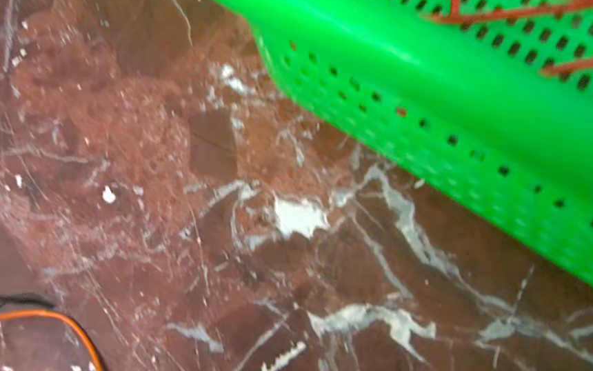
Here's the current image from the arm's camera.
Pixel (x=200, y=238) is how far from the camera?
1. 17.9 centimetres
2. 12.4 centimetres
1.
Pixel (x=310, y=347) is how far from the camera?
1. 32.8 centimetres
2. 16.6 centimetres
2.
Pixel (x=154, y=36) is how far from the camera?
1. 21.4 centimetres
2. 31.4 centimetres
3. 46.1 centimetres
1.
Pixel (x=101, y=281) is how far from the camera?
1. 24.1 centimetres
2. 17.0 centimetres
2.
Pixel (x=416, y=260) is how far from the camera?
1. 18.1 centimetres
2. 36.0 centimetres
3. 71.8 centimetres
1.
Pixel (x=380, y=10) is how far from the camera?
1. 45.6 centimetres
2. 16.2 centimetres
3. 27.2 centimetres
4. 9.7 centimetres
4.
